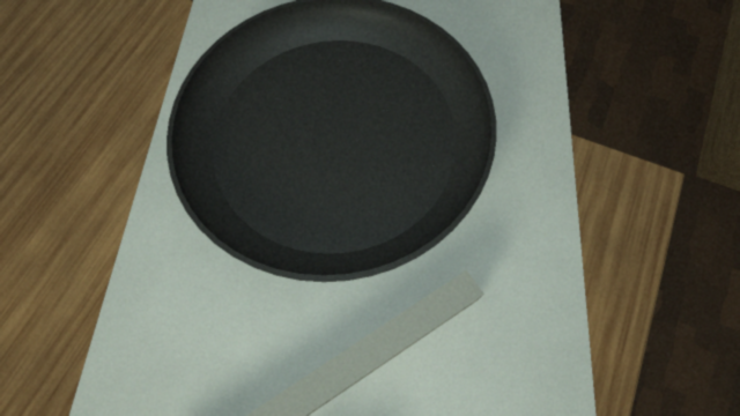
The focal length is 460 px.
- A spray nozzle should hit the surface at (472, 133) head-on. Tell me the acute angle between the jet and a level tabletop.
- 53 deg
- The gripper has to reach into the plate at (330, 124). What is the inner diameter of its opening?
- 22.3 centimetres
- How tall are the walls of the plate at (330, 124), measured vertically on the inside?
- 2.3 centimetres
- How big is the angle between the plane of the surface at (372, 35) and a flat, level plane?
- 31 deg
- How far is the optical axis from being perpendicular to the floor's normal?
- 68 deg
